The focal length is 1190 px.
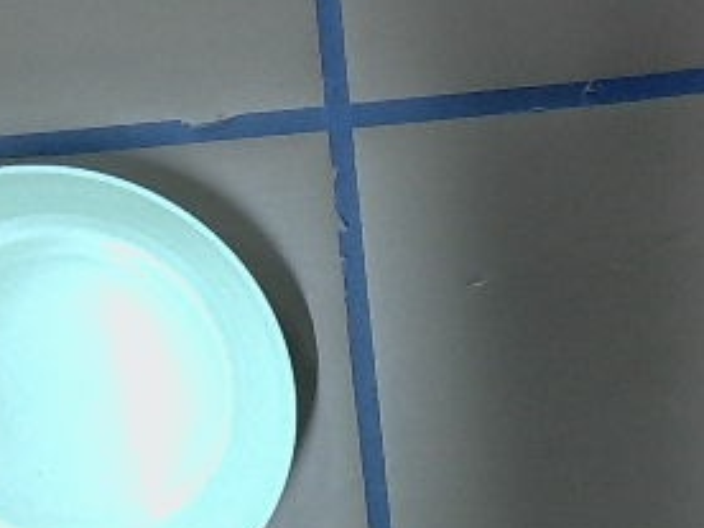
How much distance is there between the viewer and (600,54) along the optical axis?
470mm

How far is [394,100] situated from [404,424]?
13.5 centimetres

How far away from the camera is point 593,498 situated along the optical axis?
50.3cm

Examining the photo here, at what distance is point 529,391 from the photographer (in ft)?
1.63

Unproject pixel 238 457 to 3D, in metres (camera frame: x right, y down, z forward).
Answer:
(-0.047, 0.081, 0.496)

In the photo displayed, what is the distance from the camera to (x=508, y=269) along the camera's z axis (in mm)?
488

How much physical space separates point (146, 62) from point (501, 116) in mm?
142

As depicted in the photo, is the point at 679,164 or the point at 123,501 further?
the point at 123,501

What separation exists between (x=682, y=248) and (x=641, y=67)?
0.246 ft

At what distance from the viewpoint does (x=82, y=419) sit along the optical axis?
0.50 m

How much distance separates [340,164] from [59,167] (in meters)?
0.11

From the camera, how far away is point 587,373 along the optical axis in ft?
1.62

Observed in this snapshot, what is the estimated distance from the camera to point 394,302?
0.49 m

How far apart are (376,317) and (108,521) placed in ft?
0.47

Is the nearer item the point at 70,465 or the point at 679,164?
the point at 679,164

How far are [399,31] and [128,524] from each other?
23.5cm

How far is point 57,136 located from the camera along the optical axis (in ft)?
1.61

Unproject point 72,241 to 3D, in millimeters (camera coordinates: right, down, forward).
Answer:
(-112, -9, 488)

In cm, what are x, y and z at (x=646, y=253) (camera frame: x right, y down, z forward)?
(12.0, -0.4, 48.3)

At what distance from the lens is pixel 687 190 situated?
477 millimetres
